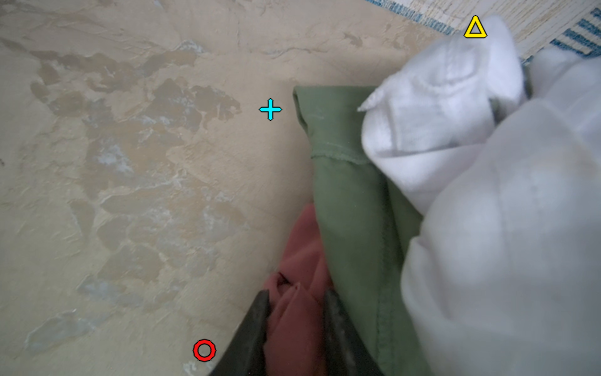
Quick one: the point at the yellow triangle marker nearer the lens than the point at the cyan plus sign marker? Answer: yes
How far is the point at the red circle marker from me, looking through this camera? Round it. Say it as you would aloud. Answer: twelve centimetres
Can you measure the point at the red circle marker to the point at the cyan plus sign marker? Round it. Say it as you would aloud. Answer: sixteen centimetres
